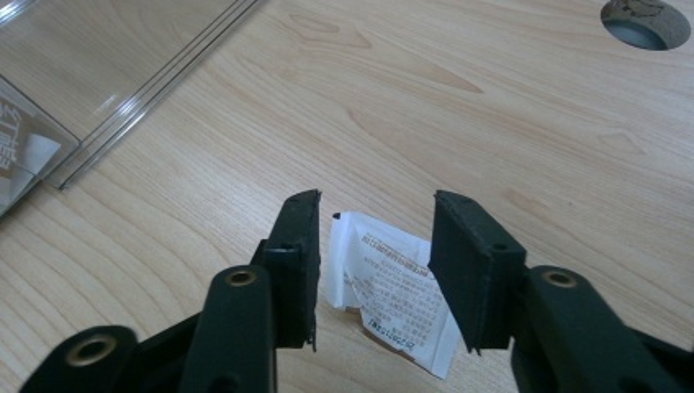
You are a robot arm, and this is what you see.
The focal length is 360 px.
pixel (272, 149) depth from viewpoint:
0.19 meters
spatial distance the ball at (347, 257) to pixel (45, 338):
not in frame
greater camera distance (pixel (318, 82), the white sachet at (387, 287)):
pixel (318, 82)
